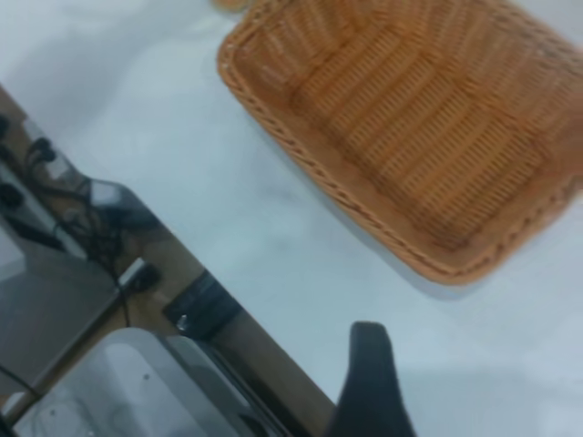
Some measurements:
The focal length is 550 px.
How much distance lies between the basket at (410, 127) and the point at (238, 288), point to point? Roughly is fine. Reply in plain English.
Close to 22cm.
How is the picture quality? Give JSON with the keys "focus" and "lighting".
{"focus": "soft and slightly blurry", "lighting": "bright enough to see clearly, with faint shadows"}
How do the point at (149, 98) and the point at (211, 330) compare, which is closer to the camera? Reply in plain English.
Should be the point at (149, 98).
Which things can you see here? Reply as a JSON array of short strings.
["woven basket", "white tabletop", "dark gripper finger", "cables", "grey and black equipment", "floor"]
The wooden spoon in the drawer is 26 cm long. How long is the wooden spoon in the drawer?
26 cm
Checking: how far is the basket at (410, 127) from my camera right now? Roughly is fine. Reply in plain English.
51cm.
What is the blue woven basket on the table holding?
The woven basket is actually brown, and it looks empty.
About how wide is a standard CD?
A standard CD is about 12 cm across.
